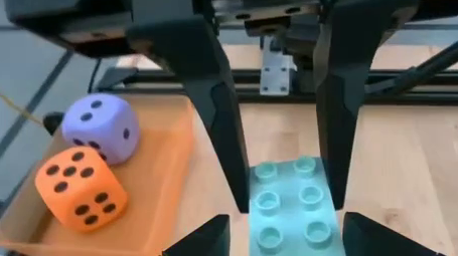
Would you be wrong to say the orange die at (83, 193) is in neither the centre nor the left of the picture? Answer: yes
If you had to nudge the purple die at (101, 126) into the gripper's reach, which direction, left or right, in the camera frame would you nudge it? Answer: right
